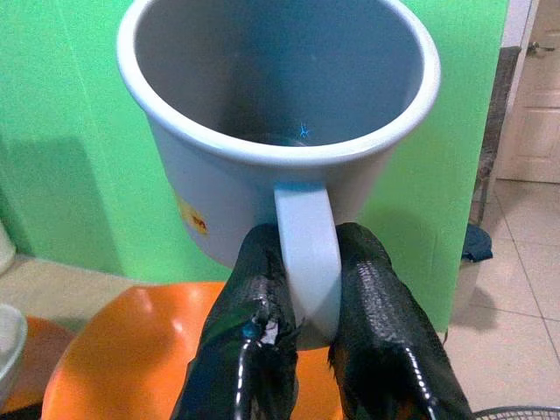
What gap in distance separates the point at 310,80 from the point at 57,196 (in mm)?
402

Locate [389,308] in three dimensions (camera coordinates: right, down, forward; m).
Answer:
(0.019, 0.018, 0.061)

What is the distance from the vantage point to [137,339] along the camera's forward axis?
0.295m

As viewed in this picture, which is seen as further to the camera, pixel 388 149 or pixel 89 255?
pixel 89 255

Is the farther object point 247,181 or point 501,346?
point 501,346

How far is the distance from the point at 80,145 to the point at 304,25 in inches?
13.13

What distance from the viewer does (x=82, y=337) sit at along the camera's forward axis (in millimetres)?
271

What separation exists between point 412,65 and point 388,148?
0.121ft

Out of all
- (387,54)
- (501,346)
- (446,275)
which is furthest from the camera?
(501,346)

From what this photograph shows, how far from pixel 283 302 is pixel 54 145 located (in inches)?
16.31

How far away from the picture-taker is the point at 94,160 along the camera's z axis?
0.373m

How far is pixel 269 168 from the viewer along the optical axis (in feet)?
0.229

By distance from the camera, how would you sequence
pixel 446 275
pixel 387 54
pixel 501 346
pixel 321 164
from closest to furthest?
1. pixel 321 164
2. pixel 387 54
3. pixel 446 275
4. pixel 501 346

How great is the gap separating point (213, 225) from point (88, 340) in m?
0.230

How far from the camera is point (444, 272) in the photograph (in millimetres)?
276

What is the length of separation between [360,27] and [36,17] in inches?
13.32

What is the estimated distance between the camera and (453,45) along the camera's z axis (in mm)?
207

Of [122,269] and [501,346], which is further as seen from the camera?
[501,346]

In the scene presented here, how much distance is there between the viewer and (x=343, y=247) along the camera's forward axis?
0.252ft

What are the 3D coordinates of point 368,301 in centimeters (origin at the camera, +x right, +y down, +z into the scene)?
(1.6, 1.7, 6.3)

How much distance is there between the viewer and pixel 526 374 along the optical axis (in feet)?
2.985

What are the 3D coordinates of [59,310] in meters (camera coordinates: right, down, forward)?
(-0.261, 0.123, 0.417)

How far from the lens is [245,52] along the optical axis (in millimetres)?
129
